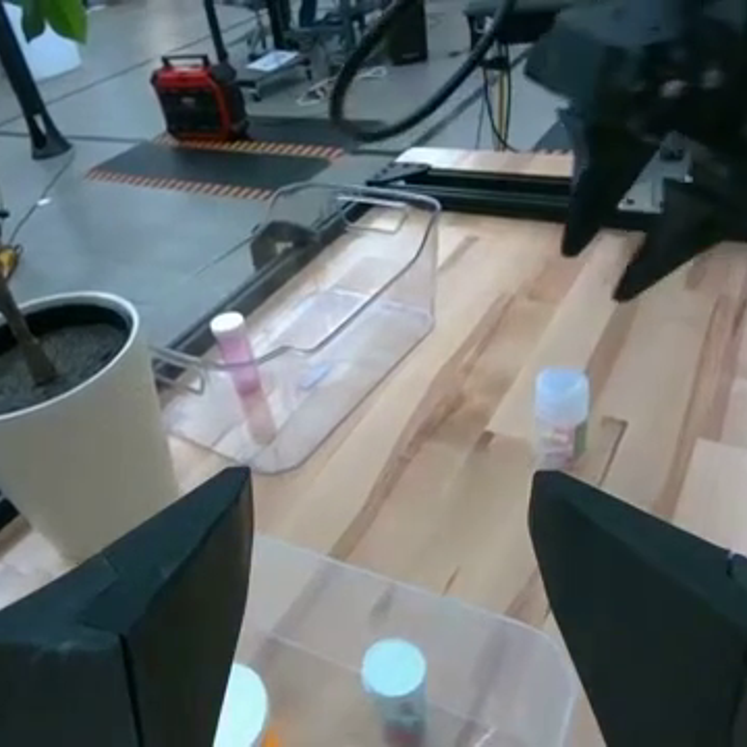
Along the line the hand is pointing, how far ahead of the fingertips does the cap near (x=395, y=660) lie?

12.8 centimeters.

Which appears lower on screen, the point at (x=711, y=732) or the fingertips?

The point at (x=711, y=732).

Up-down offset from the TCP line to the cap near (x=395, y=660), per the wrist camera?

15.2 centimeters down.

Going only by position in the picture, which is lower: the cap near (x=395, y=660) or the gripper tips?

The cap near (x=395, y=660).

